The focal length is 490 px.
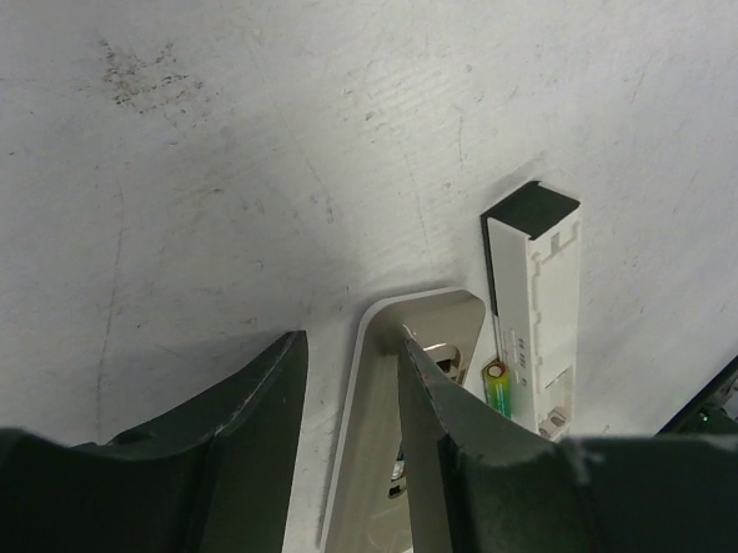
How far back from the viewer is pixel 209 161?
11.2 centimetres

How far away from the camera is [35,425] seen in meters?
0.115

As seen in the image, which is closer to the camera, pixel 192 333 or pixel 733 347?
pixel 192 333

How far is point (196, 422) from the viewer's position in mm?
81

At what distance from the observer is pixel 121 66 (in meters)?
0.095

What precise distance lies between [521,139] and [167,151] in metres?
0.117

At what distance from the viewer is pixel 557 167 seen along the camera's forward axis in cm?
19.0

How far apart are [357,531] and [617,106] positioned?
0.198m

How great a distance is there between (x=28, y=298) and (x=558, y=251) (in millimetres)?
157

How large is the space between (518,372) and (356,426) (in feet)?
0.279

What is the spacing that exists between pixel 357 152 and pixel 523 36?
0.216 feet

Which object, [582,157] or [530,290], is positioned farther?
[582,157]

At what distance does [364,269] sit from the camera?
6.08 inches

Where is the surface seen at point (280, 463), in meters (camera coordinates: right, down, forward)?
(-0.019, 0.041, 0.106)

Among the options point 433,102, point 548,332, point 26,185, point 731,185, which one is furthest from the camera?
point 731,185

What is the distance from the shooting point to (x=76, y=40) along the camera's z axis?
0.089m

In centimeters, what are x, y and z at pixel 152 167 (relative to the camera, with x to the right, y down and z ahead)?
(-4.7, -2.3, 10.6)

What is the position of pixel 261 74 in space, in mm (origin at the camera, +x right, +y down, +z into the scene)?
(-24, -45, 111)

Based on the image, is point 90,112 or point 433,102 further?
point 433,102

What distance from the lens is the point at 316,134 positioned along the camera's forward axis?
0.410 feet

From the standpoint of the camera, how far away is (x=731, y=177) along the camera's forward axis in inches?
11.55

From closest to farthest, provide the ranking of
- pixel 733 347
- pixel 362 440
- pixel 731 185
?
pixel 362 440 → pixel 731 185 → pixel 733 347

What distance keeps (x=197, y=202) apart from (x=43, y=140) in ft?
0.106
